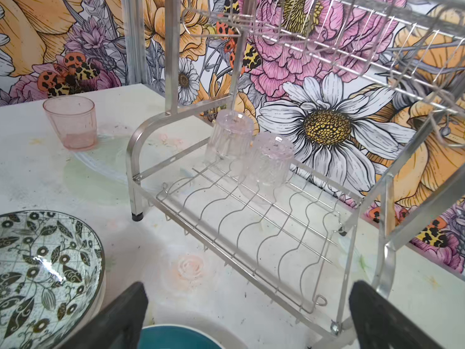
in the picture, is the translucent pinkish cup at (71, 108) down or up relative to the leaf-patterned bowl at (30, 256)?
A: up
B: down
Answer: A
In image coordinates, must the translucent pinkish cup at (71, 108) move up or down to reach the dish rack at (275, 239)?
A: up
B: down
Answer: B
Select right or left: where is the dish rack at (275, 239) relative to the leaf-patterned bowl at (30, 256) in the photo?
A: left
B: right
Answer: B
State whether the dish rack at (275, 239) lies to the right or left of the translucent pinkish cup at (71, 108) as seen in the image.
A: right
B: left
Answer: A
Thinking about the translucent pinkish cup at (71, 108), would the leaf-patterned bowl at (30, 256) need to go farther away from the camera or closer to the camera to end up in the same spot?
A: closer
B: farther
Answer: B
